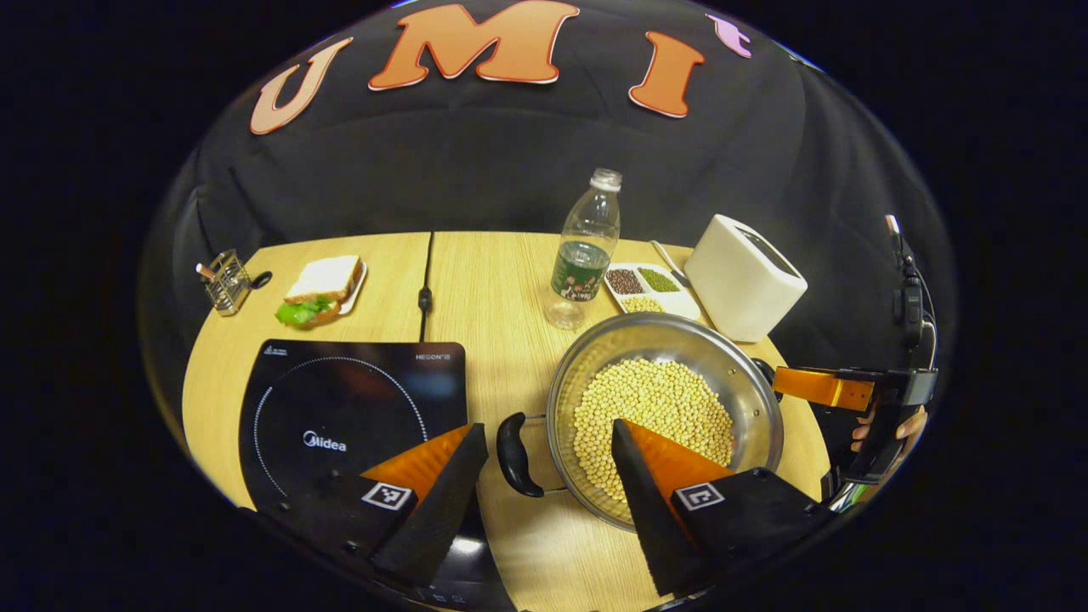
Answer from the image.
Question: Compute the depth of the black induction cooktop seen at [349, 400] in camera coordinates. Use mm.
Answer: It's roughly 182 mm from the lens.

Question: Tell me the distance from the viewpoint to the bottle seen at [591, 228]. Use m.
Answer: Estimated at 0.255 m.

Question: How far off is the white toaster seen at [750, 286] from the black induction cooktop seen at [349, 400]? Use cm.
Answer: Approximately 49.8 cm.

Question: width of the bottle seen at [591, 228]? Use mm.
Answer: 55 mm

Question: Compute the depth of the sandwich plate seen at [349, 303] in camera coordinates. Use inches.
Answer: Maybe 12.5 in.

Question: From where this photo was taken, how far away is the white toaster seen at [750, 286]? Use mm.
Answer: I'd estimate 305 mm.

